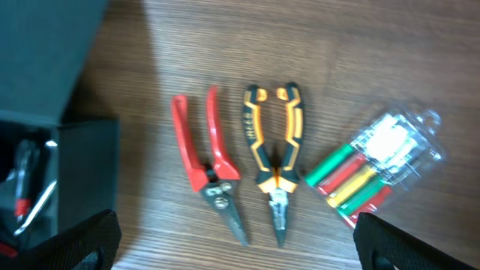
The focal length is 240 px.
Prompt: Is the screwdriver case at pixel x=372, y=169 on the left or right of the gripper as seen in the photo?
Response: right

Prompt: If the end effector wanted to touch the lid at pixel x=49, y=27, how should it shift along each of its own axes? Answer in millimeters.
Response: 160 mm to the left, 69 mm up, 149 mm forward

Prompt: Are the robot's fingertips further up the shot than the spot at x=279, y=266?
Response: yep

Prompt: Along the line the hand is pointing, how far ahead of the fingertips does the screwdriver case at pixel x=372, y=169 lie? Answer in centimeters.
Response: about 12.3 cm

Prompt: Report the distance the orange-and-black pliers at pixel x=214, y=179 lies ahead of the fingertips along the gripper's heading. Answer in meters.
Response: about 0.133 m

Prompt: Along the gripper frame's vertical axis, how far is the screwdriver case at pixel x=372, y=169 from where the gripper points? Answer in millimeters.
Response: 55 mm down

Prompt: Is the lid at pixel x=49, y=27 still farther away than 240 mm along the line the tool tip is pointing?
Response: nope

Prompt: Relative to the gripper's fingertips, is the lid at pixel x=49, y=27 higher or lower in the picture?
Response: higher

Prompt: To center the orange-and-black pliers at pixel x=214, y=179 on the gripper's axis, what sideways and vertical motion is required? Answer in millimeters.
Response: 25 mm to the left, 73 mm down

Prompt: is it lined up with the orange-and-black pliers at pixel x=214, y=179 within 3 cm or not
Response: nope

